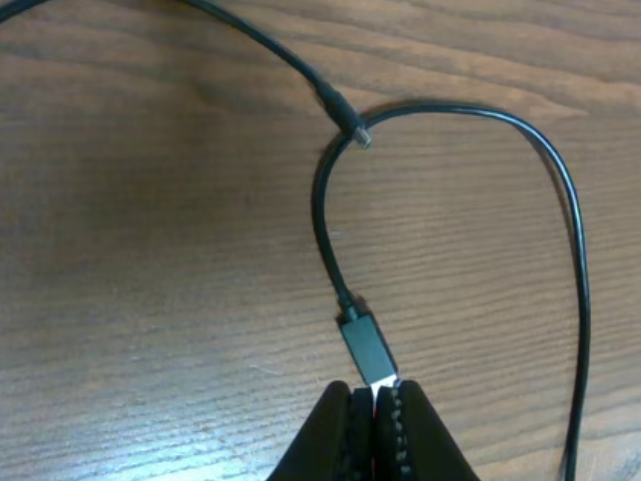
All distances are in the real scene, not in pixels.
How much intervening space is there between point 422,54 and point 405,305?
0.394 feet

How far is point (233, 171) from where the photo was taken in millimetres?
200

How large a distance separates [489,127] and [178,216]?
0.154m

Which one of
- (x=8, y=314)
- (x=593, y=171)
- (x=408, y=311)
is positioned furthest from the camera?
(x=593, y=171)

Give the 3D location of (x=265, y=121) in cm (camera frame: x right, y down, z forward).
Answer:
(-2.2, -4.9, 20.6)

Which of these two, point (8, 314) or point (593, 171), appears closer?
point (8, 314)

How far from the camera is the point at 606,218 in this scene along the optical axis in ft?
0.850

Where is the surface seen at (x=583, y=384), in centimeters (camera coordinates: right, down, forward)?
(13.4, 7.4, 23.9)

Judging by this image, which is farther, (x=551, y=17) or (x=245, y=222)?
(x=551, y=17)

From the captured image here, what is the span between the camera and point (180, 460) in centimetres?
18.3

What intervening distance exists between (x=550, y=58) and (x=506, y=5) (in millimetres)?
38

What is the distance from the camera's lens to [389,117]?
0.222 metres

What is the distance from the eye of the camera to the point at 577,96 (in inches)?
10.32

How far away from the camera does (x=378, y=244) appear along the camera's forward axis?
0.216 metres

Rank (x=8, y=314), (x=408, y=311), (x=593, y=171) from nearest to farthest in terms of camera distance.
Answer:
(x=8, y=314) → (x=408, y=311) → (x=593, y=171)

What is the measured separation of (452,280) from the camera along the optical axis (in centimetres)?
22.5

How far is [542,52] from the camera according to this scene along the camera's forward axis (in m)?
0.257

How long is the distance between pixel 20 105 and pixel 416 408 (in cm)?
17.2

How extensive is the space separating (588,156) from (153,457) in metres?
0.254

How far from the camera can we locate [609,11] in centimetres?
27.7

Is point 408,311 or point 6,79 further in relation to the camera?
point 408,311

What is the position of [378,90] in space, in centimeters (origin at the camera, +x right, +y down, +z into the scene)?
(2.7, -6.8, 22.4)

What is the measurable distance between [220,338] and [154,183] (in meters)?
0.063
